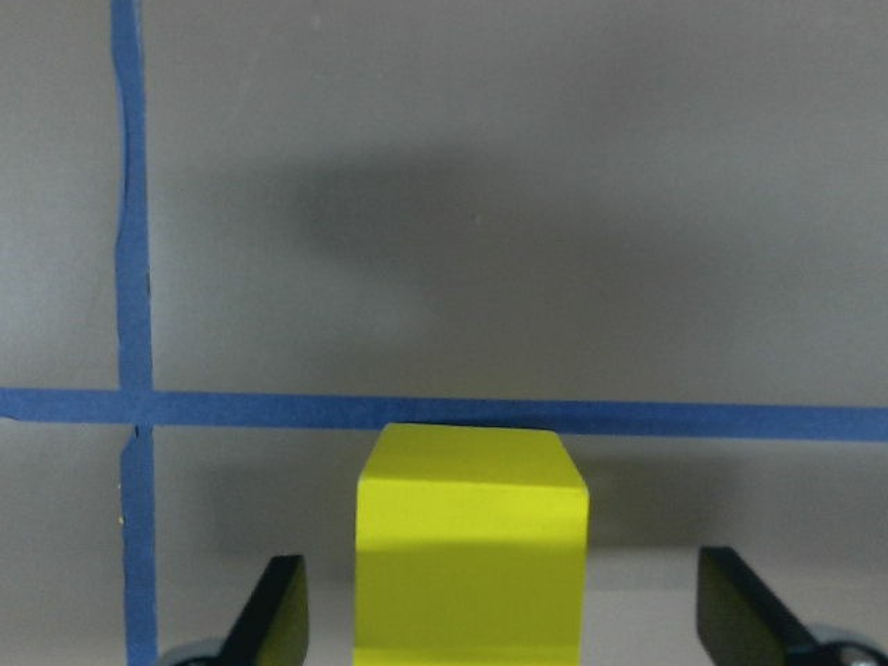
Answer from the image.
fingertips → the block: 4 centimeters
